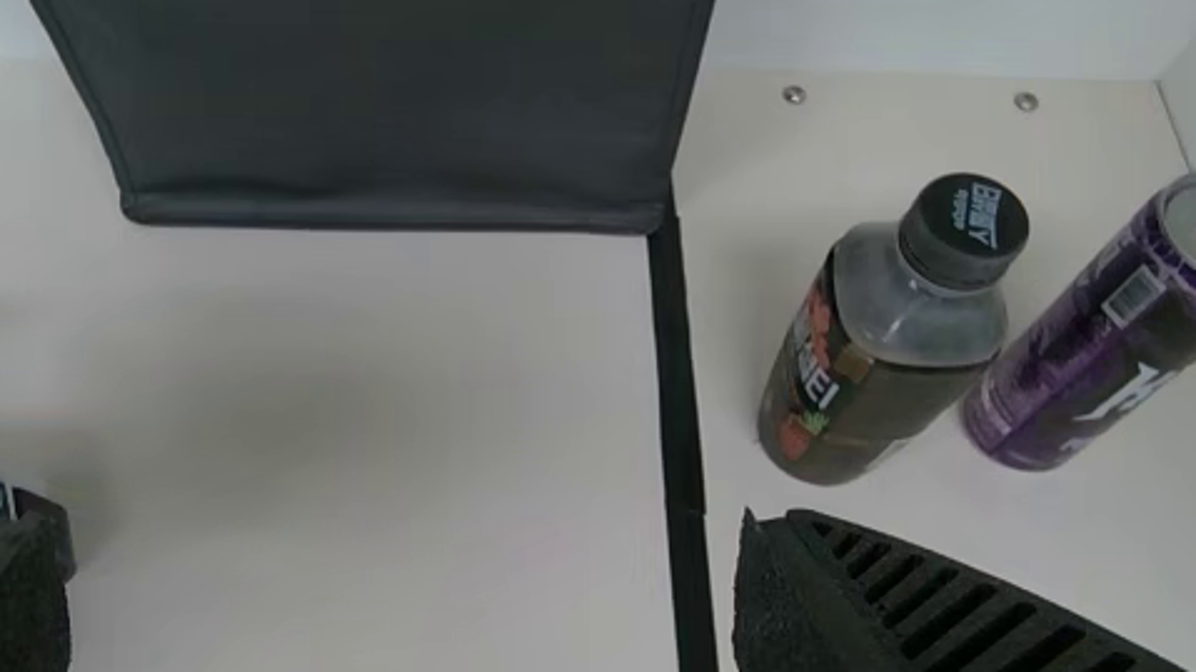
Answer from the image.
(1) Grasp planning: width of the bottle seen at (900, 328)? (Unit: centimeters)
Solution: 7.1 cm
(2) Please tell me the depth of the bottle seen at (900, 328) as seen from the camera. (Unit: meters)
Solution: 0.371 m
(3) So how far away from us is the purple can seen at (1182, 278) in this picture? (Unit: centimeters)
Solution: 36.1 cm
